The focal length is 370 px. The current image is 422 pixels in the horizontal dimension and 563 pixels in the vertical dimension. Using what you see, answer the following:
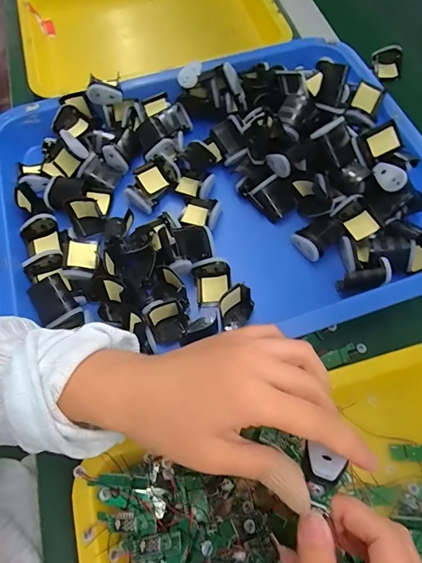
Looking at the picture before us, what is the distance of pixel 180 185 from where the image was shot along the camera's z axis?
1.337 ft

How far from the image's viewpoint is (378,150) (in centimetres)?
36.6

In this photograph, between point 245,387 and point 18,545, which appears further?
point 18,545

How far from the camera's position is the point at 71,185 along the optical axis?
38.6 centimetres

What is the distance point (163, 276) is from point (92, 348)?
5.05 inches

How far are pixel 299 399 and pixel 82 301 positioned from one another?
9.04 inches

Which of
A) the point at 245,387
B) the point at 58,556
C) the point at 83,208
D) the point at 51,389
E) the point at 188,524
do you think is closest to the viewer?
the point at 245,387

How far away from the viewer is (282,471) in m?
0.18

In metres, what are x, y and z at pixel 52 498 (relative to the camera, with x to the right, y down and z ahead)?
(-0.125, 0.171, 0.291)

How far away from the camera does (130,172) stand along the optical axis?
1.314 ft

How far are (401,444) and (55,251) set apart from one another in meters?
0.34

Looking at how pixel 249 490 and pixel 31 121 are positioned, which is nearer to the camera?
pixel 249 490

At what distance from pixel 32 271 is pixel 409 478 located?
1.179 feet

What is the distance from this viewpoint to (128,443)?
270mm

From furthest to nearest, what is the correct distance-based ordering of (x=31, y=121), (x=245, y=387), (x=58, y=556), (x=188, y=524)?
(x=31, y=121)
(x=58, y=556)
(x=188, y=524)
(x=245, y=387)

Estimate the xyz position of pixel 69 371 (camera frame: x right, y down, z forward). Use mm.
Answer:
(-82, 52, 213)

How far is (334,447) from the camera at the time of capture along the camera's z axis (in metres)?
0.18

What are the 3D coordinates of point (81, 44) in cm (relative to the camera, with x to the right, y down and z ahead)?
(-19.1, -35.0, 54.3)

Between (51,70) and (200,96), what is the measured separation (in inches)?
9.75

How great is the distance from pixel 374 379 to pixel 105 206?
30.6 centimetres

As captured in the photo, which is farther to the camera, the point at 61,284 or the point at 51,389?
the point at 61,284

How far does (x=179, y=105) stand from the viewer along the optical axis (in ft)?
1.39

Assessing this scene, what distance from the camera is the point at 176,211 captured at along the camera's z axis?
0.40 metres
